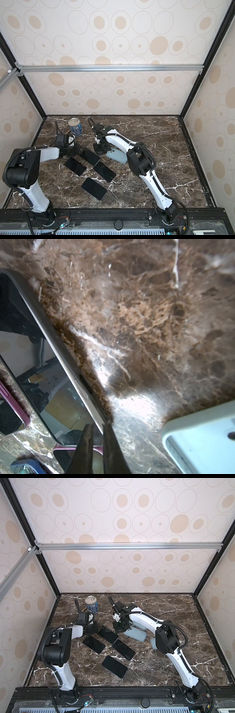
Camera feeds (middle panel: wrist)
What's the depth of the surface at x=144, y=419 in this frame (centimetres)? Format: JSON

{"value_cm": 11.3}

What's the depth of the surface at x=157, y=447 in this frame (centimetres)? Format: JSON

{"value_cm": 12.0}

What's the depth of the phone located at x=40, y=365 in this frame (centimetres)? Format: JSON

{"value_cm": 11.1}

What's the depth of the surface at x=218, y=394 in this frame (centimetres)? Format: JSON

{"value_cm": 9.5}

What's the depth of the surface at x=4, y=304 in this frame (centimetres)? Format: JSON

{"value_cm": 9.3}

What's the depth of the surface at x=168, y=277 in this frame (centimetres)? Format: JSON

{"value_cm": 7.8}

